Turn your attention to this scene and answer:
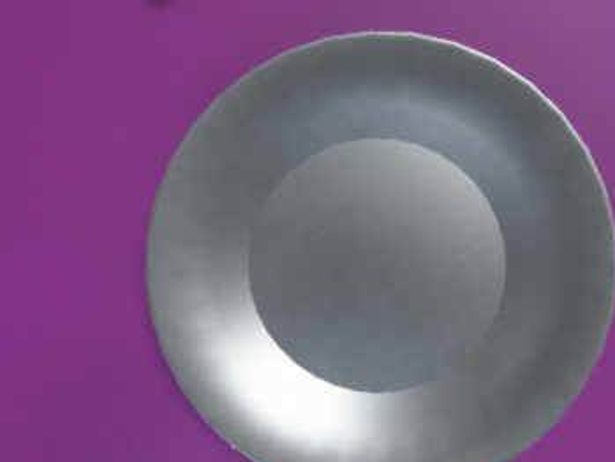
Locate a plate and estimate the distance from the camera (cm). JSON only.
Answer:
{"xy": [381, 265], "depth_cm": 38.5}

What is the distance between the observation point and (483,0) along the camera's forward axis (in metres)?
0.37

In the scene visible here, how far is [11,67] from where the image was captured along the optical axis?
40.0 cm

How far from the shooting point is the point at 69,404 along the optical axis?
0.41m

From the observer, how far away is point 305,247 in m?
0.39

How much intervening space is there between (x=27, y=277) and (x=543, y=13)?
320 millimetres

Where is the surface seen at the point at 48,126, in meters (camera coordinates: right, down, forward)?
(-0.146, -0.059, 0.400)

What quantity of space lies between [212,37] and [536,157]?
184mm

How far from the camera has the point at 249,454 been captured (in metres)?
0.38

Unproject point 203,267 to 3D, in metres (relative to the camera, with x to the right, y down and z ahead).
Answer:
(-0.057, 0.020, 0.385)

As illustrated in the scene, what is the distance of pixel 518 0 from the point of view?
37.2cm

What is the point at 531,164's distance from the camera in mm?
364

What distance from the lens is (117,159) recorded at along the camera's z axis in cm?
39.8
